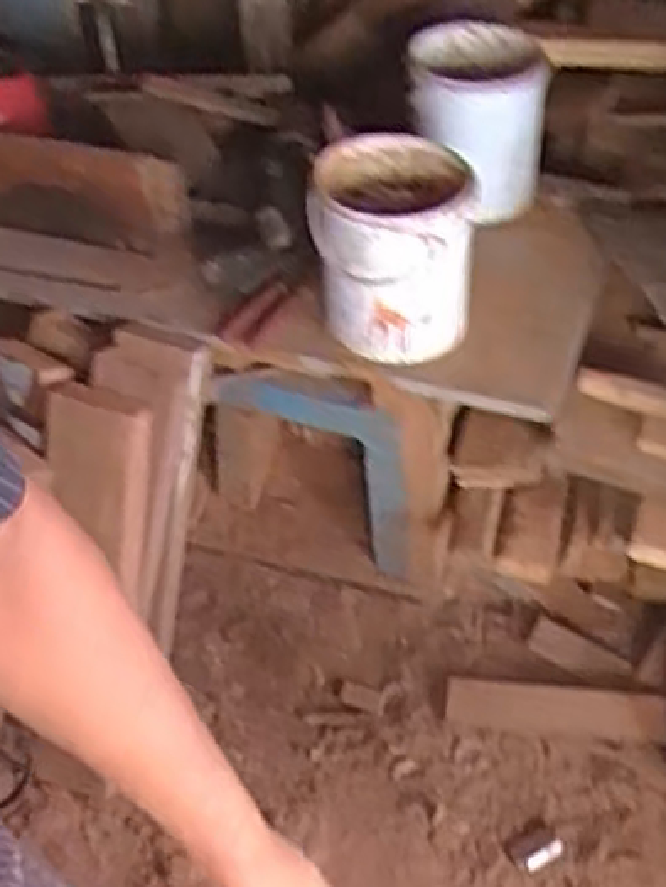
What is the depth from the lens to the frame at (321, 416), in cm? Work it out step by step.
Edges: (214, 382), (407, 577)
Physical span parallel to the image plane ≈ 40.2 cm
Span in the image = √((407 - 214)² + (577 - 382)²) = 274 px
Focal length ≈ 1070 px
Depth = focal length × physical span / span in the image = 1070 × 40.2 / 274 = 157.0 cm
